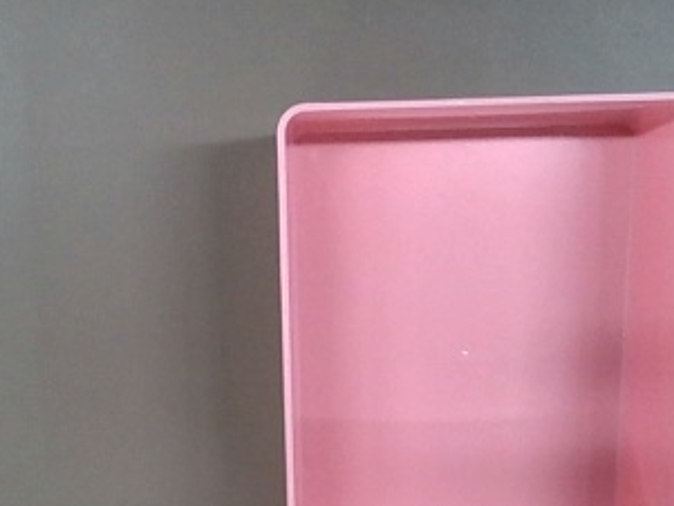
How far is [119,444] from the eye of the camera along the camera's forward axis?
571 millimetres

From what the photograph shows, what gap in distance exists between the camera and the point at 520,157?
0.57 meters

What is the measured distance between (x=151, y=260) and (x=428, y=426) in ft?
0.71

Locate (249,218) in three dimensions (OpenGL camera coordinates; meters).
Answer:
(-0.057, 0.022, -0.564)

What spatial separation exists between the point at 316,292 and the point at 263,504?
153 mm

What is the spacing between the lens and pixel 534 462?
594 mm

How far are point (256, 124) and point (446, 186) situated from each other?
128mm

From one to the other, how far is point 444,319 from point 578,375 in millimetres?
100

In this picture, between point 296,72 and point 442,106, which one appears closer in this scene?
point 442,106

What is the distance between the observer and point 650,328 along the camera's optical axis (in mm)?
562

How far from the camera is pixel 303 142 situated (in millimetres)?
557

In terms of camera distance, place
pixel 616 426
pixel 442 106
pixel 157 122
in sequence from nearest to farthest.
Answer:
pixel 442 106
pixel 157 122
pixel 616 426

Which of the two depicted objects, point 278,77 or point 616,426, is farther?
point 616,426

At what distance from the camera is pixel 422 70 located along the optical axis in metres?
0.56

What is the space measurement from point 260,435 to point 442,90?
0.25 metres

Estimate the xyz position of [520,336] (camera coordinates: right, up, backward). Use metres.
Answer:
(0.121, -0.057, -0.585)

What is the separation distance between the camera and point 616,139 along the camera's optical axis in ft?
1.90

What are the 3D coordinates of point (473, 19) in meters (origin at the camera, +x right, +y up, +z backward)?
(0.083, 0.143, -0.564)

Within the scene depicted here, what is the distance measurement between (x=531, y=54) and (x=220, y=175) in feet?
0.69

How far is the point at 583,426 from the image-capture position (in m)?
0.59

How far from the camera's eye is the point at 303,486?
0.58 m

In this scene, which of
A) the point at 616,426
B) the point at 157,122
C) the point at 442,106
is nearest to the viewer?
the point at 442,106
